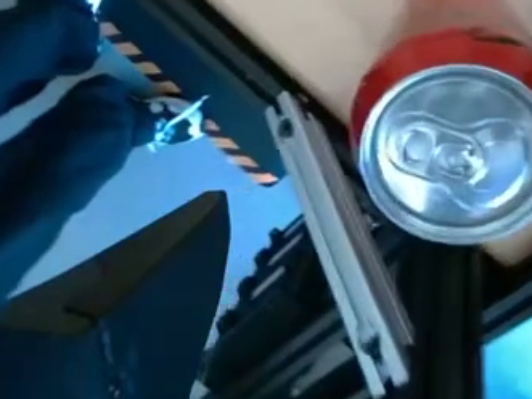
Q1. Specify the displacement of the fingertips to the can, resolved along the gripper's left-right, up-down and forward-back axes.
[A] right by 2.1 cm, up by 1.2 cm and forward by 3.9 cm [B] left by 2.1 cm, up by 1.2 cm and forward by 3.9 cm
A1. [A]

